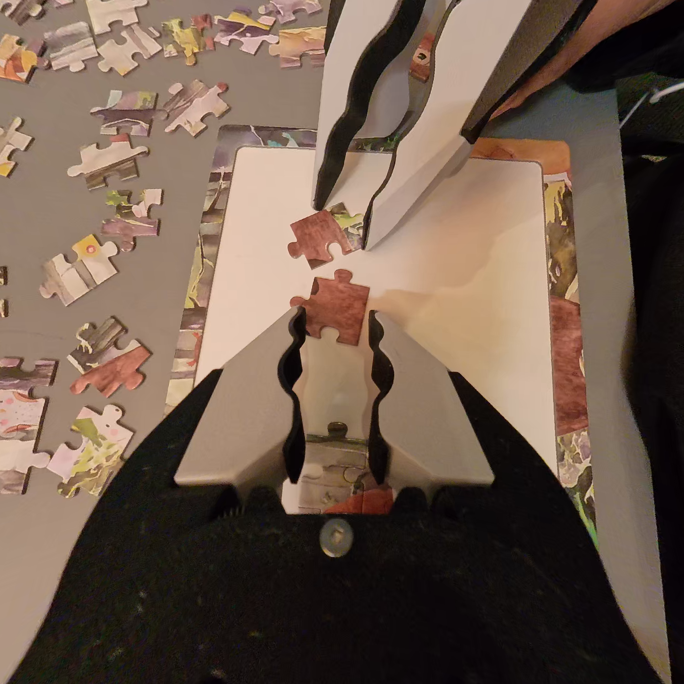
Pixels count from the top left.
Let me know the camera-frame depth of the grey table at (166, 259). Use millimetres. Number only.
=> 167
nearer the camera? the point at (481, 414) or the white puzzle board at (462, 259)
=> point at (481, 414)
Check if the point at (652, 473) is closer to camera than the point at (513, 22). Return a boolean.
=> false
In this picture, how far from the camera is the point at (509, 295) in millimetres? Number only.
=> 158
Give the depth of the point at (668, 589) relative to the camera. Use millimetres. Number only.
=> 135
